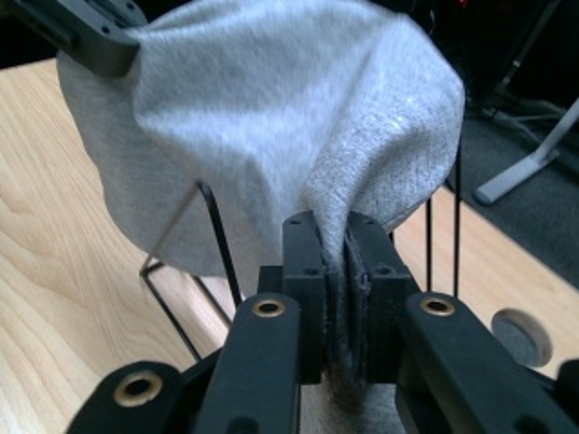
Q1. i need the depth for the spot at 355,386
A1. 8.8 cm

Q2. What's the spatial distance between the spot at 78,107 and the cloth @ 274,127?
A2. 8.6 cm

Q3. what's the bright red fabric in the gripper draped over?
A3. The fabric is grey, not red, and it's draped over a black wire frame.

Q4. Compare the cloth @ 274,127 with the spot at 176,228: which one is closer to the camera?
A4. the cloth @ 274,127

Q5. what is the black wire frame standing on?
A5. a light wood tabletop

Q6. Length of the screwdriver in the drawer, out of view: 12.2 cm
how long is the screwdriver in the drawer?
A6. The screwdriver in the drawer is 12.2 cm long.

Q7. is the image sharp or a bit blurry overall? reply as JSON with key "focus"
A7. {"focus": "a bit blurry"}

